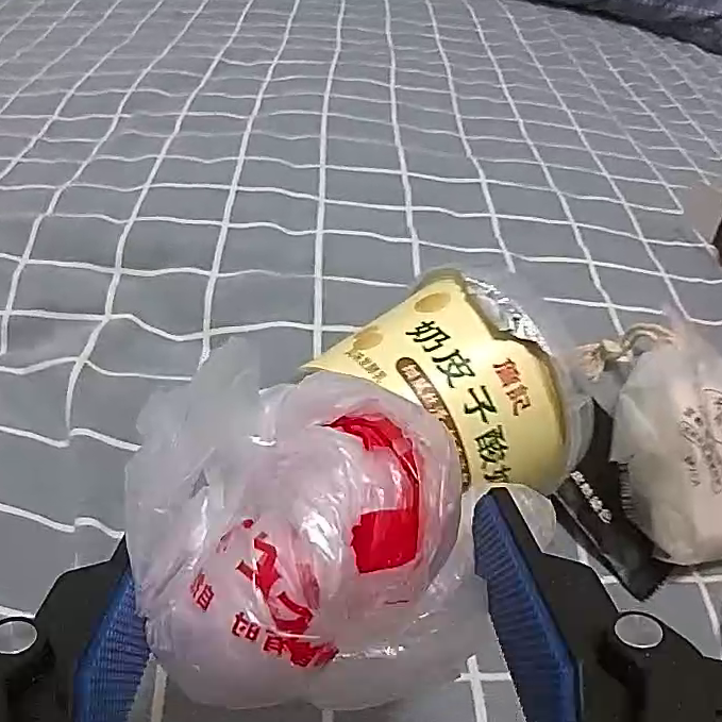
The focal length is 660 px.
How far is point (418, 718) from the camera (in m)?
0.173
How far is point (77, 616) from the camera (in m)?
0.077
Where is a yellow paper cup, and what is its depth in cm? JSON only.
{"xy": [490, 382], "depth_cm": 18.1}
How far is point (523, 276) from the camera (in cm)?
32.1
